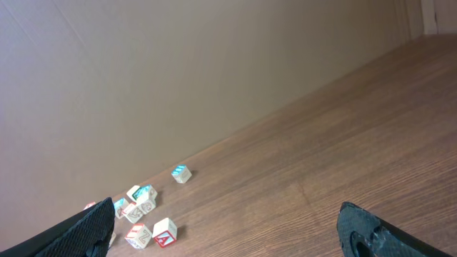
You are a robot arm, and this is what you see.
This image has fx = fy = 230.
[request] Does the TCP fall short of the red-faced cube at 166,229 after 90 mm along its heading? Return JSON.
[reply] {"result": true}
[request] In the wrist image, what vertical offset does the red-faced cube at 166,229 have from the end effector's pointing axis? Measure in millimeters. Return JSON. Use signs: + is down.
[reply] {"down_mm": 237}
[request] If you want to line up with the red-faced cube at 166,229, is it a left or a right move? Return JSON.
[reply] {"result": "left"}
